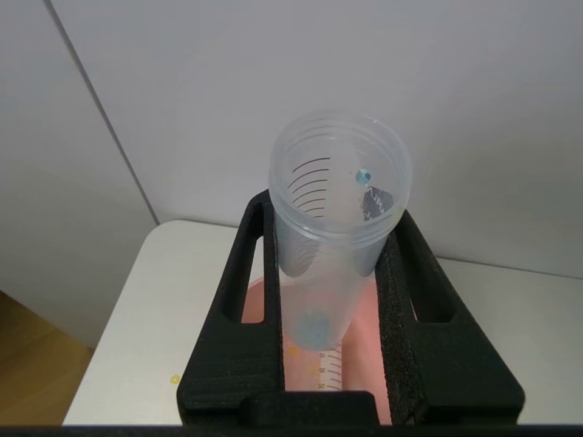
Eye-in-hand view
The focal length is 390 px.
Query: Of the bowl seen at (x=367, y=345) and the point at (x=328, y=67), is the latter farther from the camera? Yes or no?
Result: No
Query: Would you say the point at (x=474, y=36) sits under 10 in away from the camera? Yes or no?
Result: Yes
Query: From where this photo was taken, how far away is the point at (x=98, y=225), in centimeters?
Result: 40.8 cm
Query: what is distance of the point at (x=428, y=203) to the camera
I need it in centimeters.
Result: 29.7 cm
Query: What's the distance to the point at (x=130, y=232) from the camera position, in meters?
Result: 0.410 m
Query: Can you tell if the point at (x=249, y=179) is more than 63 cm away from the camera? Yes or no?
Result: No
